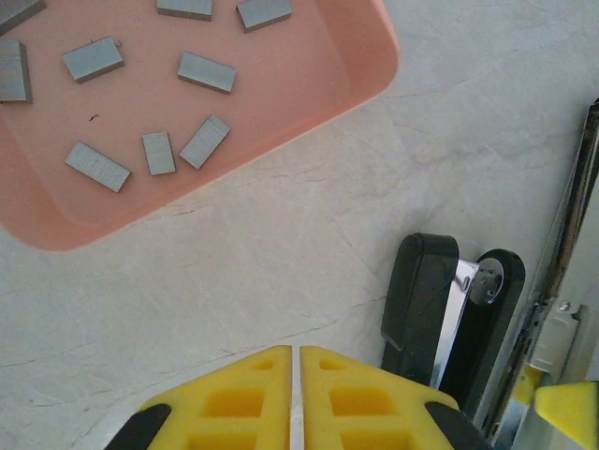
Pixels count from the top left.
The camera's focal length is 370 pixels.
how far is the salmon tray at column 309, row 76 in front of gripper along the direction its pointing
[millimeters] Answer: about 149 millimeters
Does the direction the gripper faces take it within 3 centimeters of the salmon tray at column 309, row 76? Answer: no
